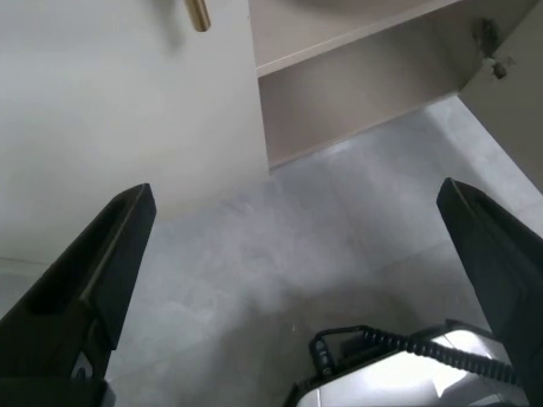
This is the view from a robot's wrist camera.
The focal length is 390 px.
The surface at (37, 195) from the surface at (18, 220), distance?
Answer: 6.8 centimeters
Find the real distance, not the image one, between the surface at (85, 39) and the surface at (262, 276).
Answer: 59.9 centimeters
What's the distance to the surface at (262, 276) from the camera position?
Answer: 77.8 centimeters
Where along the depth axis is the surface at (37, 195), counting from the camera?
Answer: 40.7 centimeters
Give the depth of the surface at (284, 385) relative to the camera.
Answer: 73.0 centimeters
From the surface at (284, 385), how far is the surface at (318, 58)?
Answer: 63.3 centimeters
